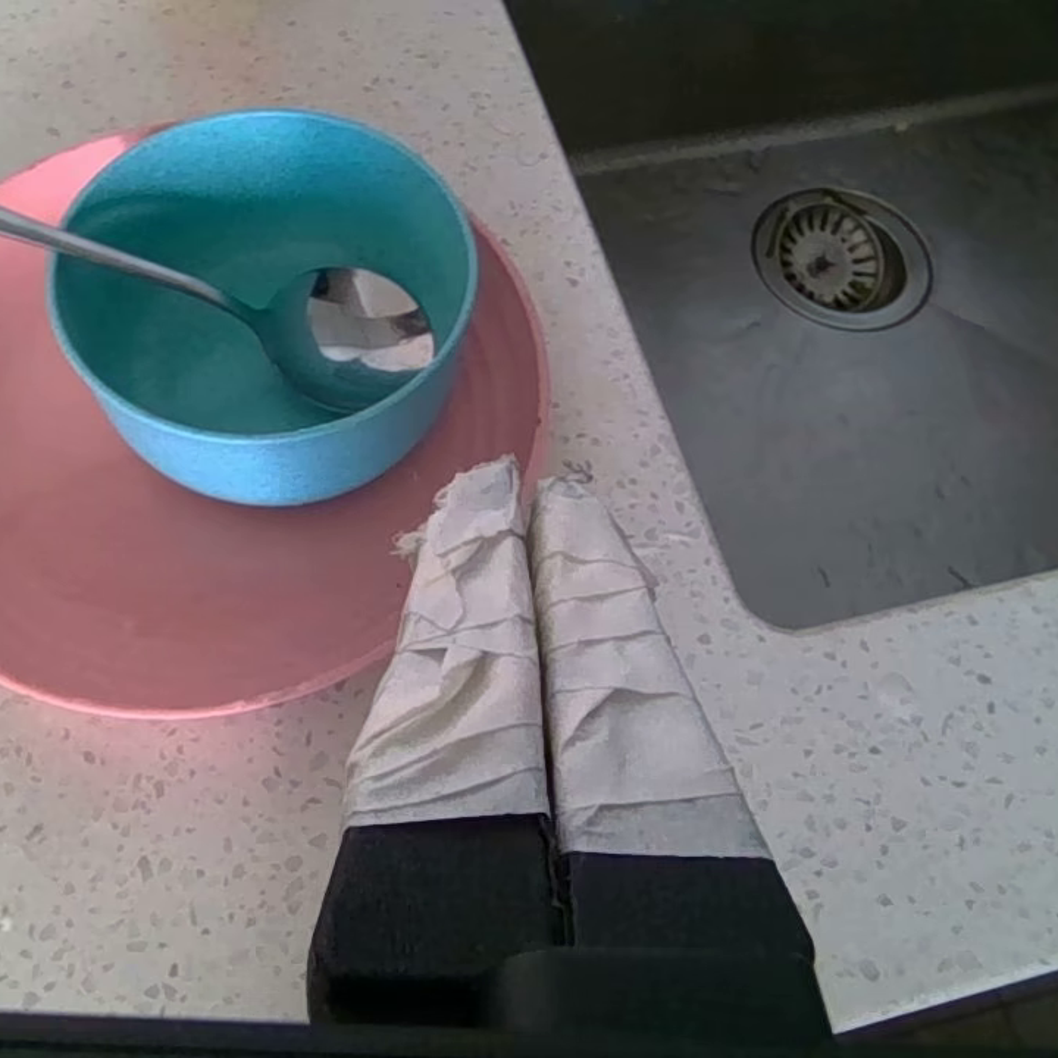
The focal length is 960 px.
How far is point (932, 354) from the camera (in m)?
0.601
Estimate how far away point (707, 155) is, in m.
0.667
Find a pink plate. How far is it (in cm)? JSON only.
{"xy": [143, 600], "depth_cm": 26.4}
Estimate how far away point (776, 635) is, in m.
0.287
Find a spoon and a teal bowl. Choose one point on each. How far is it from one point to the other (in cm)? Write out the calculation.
Spoon: pixel (344, 332), depth ≈ 27.4 cm
Teal bowl: pixel (253, 196), depth ≈ 29.7 cm
Gap in the image plane ≈ 5.6 cm
Depth gap = 29.7 - 27.4 = 2.3 cm
Straight-line distance = sqrt(gap in the image plane^2 + depth gap^2) = sqrt(5.6^2 + 2.3^2) = 6.1 cm
